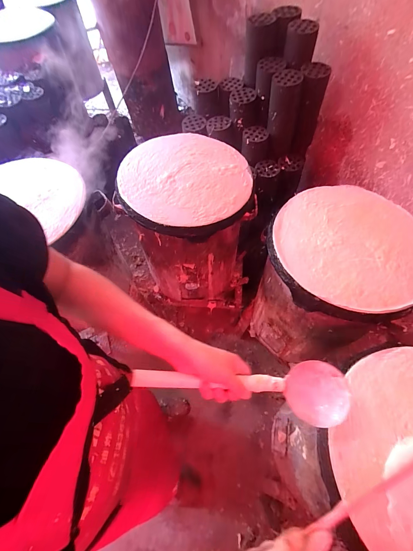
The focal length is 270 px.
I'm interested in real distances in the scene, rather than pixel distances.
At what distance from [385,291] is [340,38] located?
102.3 cm

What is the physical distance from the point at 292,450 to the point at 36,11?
2.23 m

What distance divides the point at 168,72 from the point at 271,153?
47.59 inches

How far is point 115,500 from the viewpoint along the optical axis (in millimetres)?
405

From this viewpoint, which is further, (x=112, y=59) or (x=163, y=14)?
(x=112, y=59)

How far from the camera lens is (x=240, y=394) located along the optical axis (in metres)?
0.39

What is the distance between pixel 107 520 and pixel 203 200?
664mm

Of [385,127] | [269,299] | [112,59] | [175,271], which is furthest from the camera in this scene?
[112,59]

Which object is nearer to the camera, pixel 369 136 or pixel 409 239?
pixel 409 239

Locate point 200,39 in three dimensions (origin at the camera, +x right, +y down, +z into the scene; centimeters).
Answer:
(-3.1, -129.7, 146.4)

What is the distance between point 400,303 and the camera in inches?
22.43

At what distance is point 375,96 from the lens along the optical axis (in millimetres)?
975

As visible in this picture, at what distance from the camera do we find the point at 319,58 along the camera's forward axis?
1057mm

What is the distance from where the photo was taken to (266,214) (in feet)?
3.60

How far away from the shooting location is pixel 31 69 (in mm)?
1236

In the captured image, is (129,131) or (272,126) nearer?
(272,126)

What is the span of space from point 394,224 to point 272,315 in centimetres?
40.2

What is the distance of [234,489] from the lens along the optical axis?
3.572 feet

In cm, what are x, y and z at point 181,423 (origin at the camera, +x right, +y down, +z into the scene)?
(-11.0, 64.2, 115.8)

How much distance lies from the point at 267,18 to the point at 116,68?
1190 mm

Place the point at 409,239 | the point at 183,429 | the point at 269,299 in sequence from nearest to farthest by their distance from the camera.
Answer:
1. the point at 409,239
2. the point at 269,299
3. the point at 183,429

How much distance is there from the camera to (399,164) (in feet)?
3.31

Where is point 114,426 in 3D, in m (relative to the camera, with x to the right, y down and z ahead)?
(-0.135, 0.222, 0.391)
